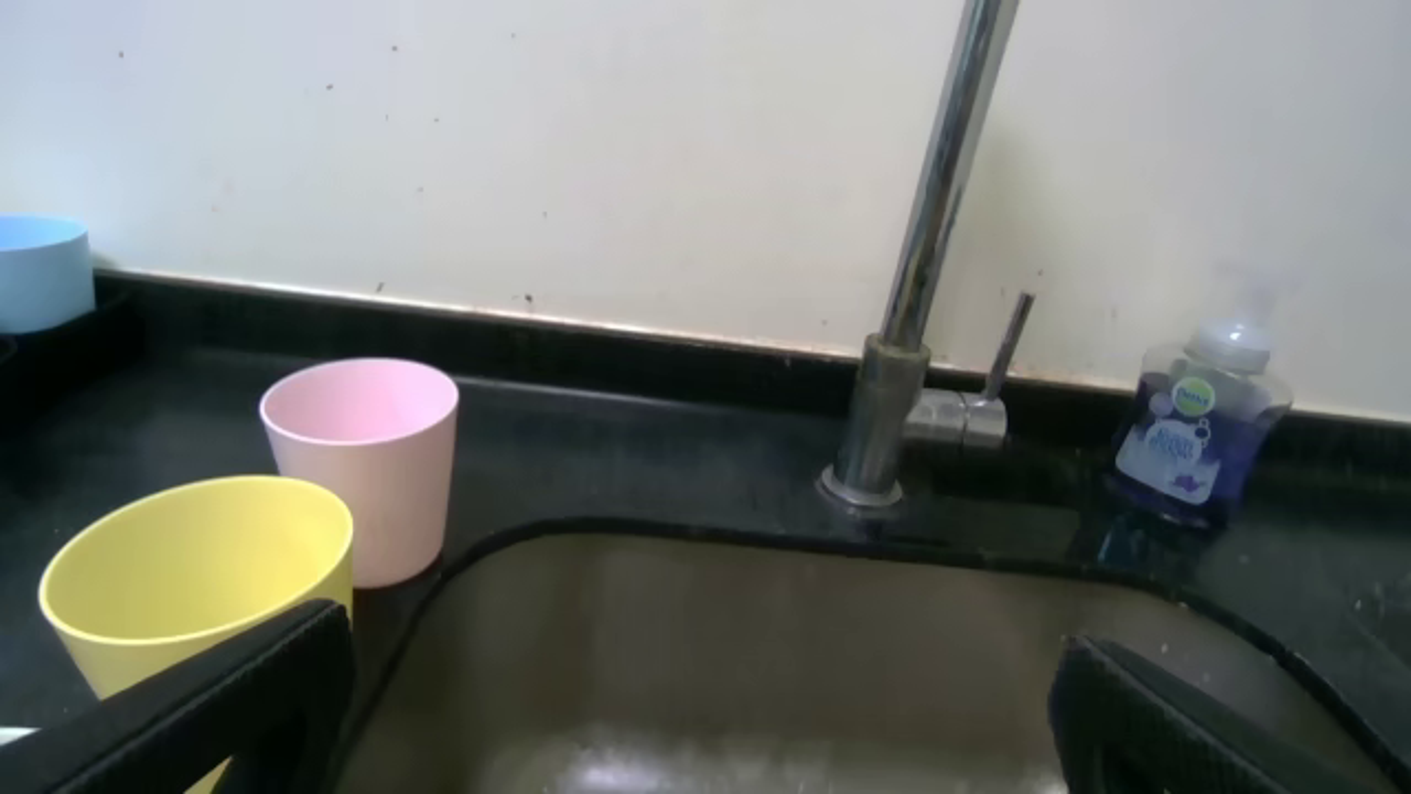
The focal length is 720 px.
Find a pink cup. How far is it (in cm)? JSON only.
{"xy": [360, 411], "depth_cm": 33.3}
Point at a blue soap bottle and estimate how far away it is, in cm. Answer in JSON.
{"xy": [1213, 404], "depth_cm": 42.7}
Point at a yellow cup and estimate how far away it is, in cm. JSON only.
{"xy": [192, 563], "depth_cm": 24.7}
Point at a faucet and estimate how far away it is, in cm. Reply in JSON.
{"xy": [898, 411], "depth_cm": 41.5}
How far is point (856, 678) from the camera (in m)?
0.30
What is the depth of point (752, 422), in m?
0.47
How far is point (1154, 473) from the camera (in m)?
0.46
